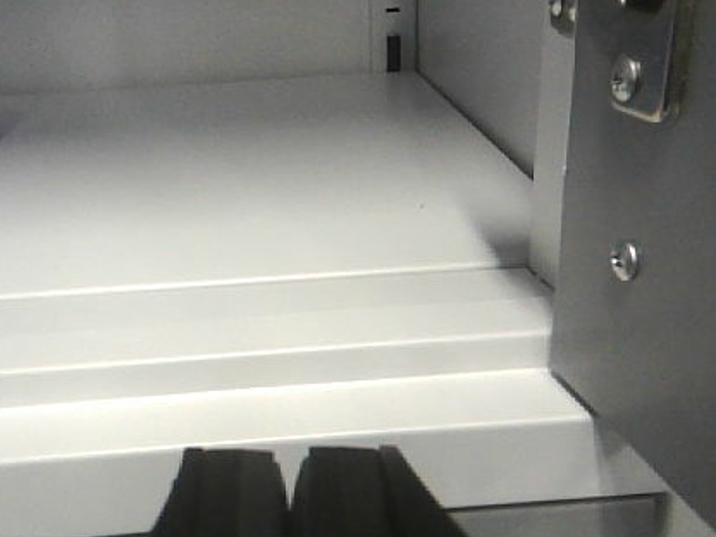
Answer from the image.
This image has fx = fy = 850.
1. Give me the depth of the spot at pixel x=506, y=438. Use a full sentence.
The spot at pixel x=506, y=438 appears at a camera distance of 204 millimetres.
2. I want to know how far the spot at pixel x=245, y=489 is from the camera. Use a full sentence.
The spot at pixel x=245, y=489 is at a depth of 98 millimetres.
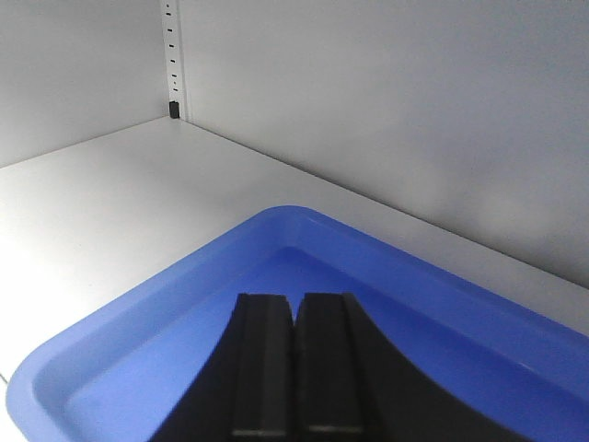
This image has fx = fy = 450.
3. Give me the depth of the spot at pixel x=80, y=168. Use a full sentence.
The spot at pixel x=80, y=168 appears at a camera distance of 514 millimetres.
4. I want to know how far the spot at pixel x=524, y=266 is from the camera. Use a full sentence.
The spot at pixel x=524, y=266 is at a depth of 399 millimetres.
